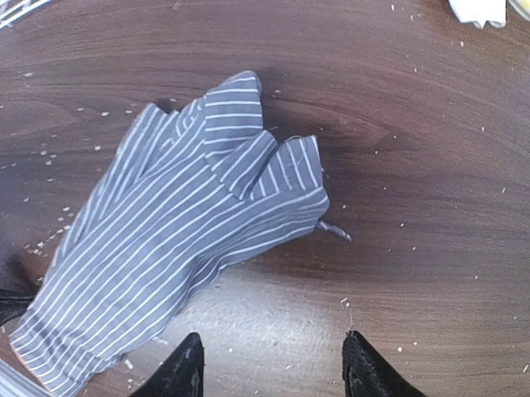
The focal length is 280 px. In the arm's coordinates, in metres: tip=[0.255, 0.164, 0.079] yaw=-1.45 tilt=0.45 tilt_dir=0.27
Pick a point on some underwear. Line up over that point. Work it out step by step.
Underwear: pixel (182, 224)
Going straight down, the gripper lands at: (280, 290)
Offset right in the picture ≈ -0.055 m
Offset up in the picture ≈ 0.042 m
Picture right, in the arm's axes = (cos(yaw), sin(yaw)) = (cos(-1.45), sin(-1.45)) = (0.121, -0.993)
Picture up, in the arm's axes = (-sin(yaw), cos(yaw)) = (0.993, 0.121)
Move = offset right × picture right + offset up × picture up = -0.055 × (0.121, -0.993) + 0.042 × (0.993, 0.121) = (0.035, 0.060) m
Goal = tip + move = (0.255, 0.164) + (0.035, 0.060) = (0.290, 0.224) m
Distance to move = √(0.035² + 0.060²) = 0.069 m
Lined up to begin with (within 0.02 m)? 0.069 ≥ 0.02, so no
